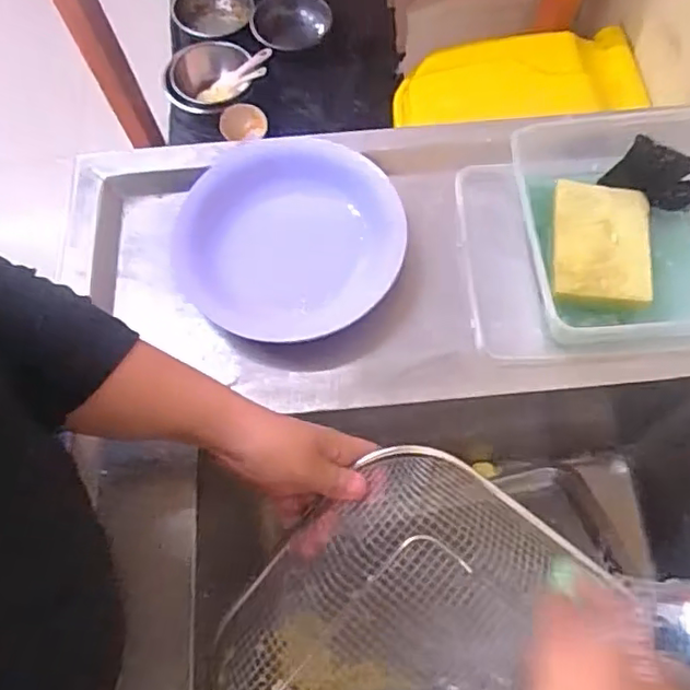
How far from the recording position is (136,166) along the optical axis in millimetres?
604

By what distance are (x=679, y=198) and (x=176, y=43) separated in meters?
1.301

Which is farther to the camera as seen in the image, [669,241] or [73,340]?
[669,241]

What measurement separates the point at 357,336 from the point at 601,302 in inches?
7.93

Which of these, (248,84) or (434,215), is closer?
(434,215)

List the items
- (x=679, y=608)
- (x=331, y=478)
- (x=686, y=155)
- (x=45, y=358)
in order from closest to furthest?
(x=679, y=608), (x=45, y=358), (x=331, y=478), (x=686, y=155)

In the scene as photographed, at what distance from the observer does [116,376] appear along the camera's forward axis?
0.444 meters

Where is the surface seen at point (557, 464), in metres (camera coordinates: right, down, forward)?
(0.247, 0.137, 0.770)

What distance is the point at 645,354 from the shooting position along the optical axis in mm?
531

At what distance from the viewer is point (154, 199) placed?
60.5cm

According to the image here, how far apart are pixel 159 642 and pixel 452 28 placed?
1.183m

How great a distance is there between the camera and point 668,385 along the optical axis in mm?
544

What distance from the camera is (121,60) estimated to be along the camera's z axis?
1116mm

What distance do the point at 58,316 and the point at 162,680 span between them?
0.843 ft

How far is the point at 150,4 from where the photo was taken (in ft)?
4.671

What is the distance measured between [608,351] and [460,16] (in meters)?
0.923

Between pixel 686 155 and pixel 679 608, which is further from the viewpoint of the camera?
pixel 686 155

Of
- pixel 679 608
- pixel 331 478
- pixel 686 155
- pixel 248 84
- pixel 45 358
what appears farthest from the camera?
pixel 248 84

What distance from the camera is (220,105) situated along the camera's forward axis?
1.406 meters

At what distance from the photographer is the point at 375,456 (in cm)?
49.1

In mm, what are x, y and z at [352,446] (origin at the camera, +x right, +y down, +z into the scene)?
(6, 74, 492)

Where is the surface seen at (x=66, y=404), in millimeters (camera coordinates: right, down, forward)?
(-173, 36, 419)

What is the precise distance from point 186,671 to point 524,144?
496 mm
